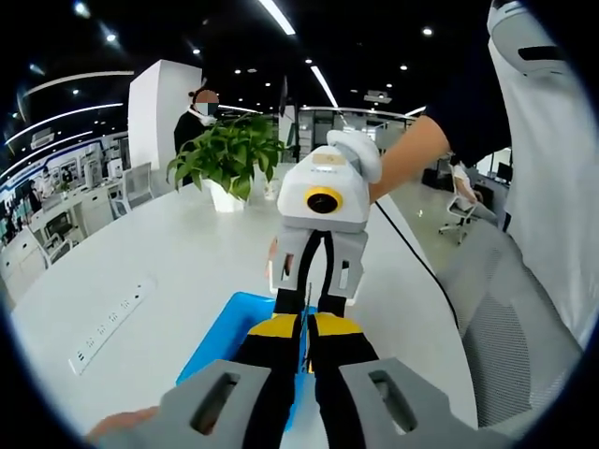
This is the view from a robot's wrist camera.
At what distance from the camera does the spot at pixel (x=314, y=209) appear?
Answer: Approximately 14.9 cm.
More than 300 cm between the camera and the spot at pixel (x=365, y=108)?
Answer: Yes.
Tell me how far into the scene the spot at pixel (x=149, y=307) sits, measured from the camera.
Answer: Approximately 25.8 cm.
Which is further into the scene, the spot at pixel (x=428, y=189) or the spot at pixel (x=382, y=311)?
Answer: The spot at pixel (x=428, y=189).
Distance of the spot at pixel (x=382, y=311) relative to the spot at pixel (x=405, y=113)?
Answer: Approximately 640.5 cm.
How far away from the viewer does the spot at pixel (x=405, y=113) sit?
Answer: Approximately 472.3 cm.
